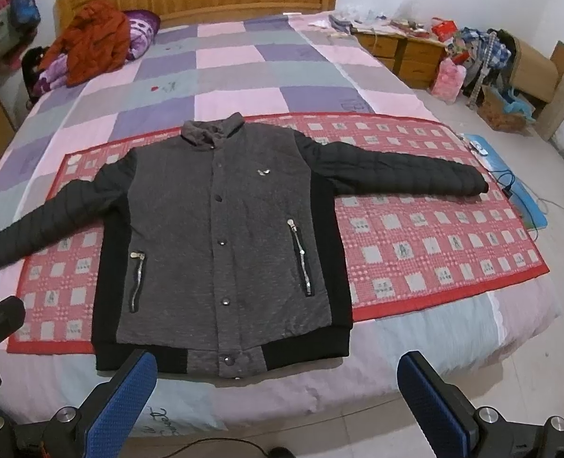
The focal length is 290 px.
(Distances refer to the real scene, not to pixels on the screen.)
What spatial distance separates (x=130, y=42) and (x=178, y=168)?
4.004 ft

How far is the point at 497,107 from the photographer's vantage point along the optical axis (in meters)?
1.936

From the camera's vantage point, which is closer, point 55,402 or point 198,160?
point 55,402

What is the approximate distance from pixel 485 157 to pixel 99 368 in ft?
5.165

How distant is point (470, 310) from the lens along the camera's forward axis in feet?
1.751

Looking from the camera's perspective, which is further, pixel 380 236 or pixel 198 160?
pixel 198 160

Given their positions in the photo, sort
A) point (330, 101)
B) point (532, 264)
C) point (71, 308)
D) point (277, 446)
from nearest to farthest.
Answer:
1. point (71, 308)
2. point (532, 264)
3. point (277, 446)
4. point (330, 101)

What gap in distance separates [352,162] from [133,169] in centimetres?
56.8

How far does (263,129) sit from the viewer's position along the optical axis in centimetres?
79.3

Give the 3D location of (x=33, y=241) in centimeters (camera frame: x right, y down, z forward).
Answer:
(-64.8, 0.6, 55.9)

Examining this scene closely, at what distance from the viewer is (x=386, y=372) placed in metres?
0.458

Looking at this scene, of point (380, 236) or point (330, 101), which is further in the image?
point (330, 101)

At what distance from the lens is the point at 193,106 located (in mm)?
959

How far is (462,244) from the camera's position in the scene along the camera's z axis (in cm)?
63.9

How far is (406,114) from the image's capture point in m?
1.013

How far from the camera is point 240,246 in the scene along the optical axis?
0.576 m

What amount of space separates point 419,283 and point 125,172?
0.768 m

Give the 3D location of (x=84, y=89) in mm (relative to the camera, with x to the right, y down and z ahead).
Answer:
(-1029, -785, 1163)

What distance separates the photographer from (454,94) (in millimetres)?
2128

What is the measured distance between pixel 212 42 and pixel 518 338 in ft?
6.232

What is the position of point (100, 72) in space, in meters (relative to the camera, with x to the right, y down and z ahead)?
(-0.999, -0.923, 1.245)

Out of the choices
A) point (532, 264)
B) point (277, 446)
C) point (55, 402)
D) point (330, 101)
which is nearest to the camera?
point (55, 402)

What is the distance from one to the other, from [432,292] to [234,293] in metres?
0.407
